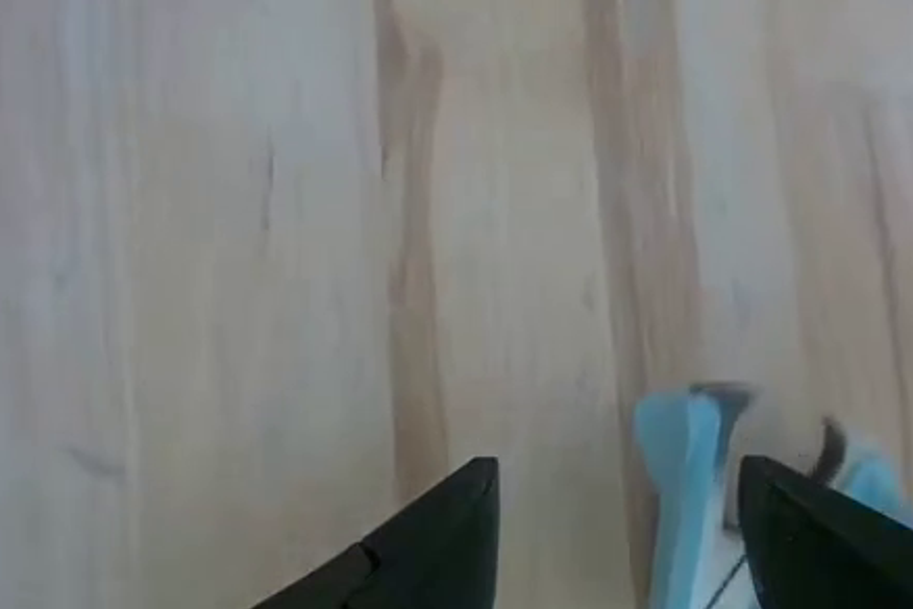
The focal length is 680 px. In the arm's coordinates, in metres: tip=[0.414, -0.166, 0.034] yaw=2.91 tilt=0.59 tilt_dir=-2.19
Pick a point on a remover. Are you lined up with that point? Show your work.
Remover: at (699, 526)
Going straight down, the gripper lands at: (566, 483)
Offset right in the image ≈ 0.024 m
Offset up in the image ≈ -0.009 m
Image right, in the arm's axes = (cos(yaw), sin(yaw)) = (cos(2.91), sin(2.91)) = (-0.973, 0.230)
Image up, in the arm's axes = (-sin(yaw), cos(yaw)) = (-0.230, -0.973)
Move = offset right × image right + offset up × image up = 0.024 × (-0.973, 0.230) + (-0.009) × (-0.230, -0.973) = (-0.021, 0.014) m
Goal = tip + move = (0.414, -0.166) + (-0.021, 0.014) = (0.393, -0.152) m
Distance to move = √((-0.021)² + 0.014²) = 0.025 m
Lined up (within 0.02 m)? 0.025 ≥ 0.02, so no
